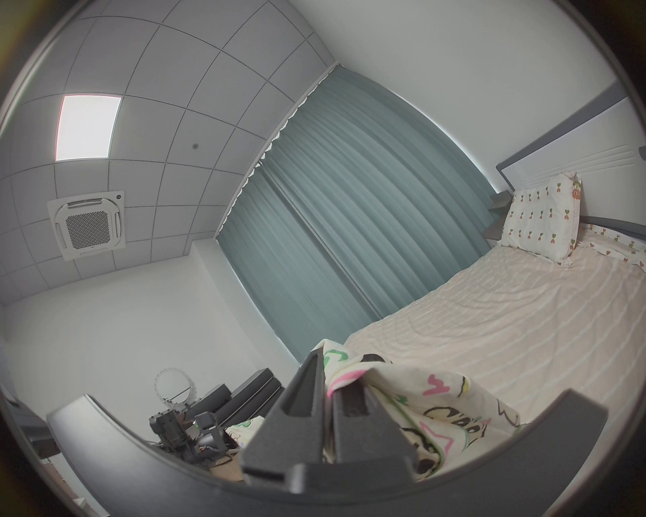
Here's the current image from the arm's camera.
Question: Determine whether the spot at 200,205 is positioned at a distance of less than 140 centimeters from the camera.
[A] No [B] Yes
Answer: [A] No

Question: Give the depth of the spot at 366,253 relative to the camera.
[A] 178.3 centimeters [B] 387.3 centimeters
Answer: [A] 178.3 centimeters

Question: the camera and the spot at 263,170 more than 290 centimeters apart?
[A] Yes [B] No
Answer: [B] No

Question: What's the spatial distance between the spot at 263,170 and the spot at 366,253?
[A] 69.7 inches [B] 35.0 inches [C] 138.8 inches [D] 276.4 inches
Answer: [A] 69.7 inches

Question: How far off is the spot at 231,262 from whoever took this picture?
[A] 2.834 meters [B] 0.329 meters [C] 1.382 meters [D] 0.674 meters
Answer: [A] 2.834 meters

